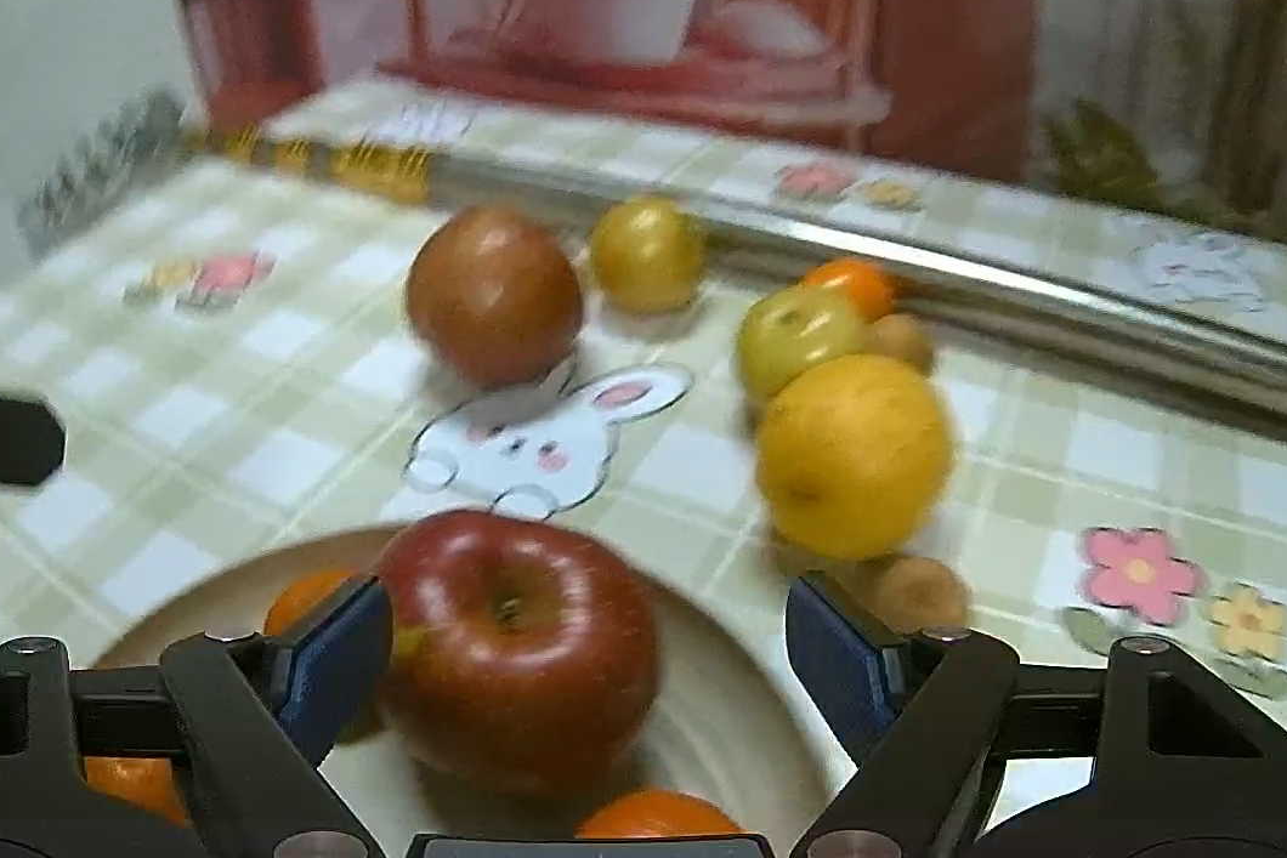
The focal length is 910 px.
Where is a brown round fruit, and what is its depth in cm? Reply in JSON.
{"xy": [493, 294], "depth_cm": 30.6}
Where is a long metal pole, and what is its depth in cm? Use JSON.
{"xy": [1118, 306], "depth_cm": 29.4}
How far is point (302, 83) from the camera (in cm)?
85.5
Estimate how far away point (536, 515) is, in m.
0.282
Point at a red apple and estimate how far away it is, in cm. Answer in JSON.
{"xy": [517, 652], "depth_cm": 17.0}
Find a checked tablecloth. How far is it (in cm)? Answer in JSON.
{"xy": [1240, 500], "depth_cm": 24.6}
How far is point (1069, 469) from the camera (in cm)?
27.1
